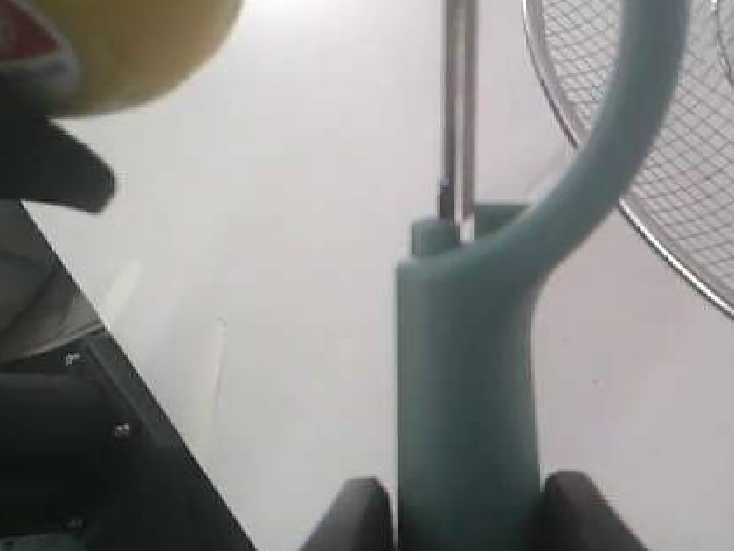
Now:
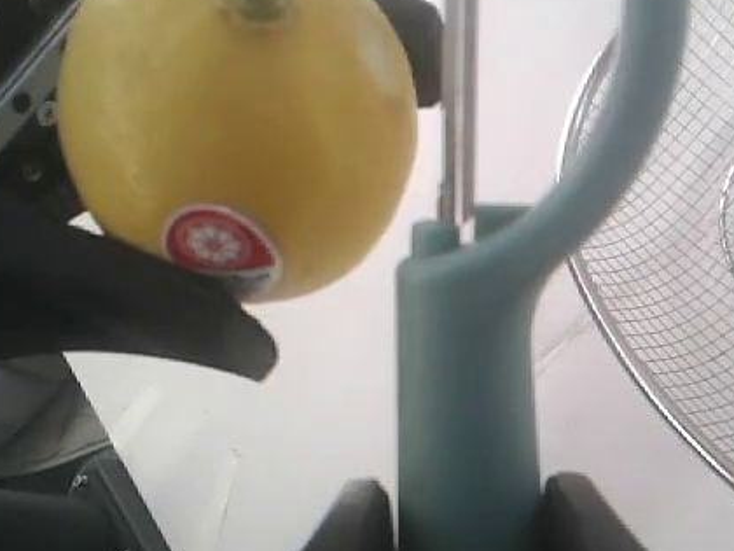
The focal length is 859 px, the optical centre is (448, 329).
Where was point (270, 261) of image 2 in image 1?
[52, 44]
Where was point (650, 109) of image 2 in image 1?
moved
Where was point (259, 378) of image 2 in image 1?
[93, 208]
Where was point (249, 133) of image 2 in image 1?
out of view
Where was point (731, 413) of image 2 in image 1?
[727, 236]
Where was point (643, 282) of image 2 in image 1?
hidden
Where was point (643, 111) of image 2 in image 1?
moved
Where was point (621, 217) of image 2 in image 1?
[605, 27]
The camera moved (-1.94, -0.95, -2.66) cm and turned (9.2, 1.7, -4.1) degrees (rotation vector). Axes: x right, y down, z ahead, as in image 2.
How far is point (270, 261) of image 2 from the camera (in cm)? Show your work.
In image 1: (52, 44)
Lens distortion: small
Without the rotation = (52, 44) rotated by (-9.2, -1.7, 4.1) degrees = (54, 160)
Shift in x = 54 - 270 = -216 px
Pixels from centre = 54 - 448 = -394 px
Depth = (focal length * move right - pixels from centre * move ahead) / shift = (859 * (-1.94) - (-394) * (-2.66)) / (-216) = (-1666.46 - 1048.04) / (-216) = -2714.5 / (-216) = 12.6 cm
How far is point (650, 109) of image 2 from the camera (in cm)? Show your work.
In image 1: it moved, so can't triangulate
Depth by eye ~ 10.0 cm
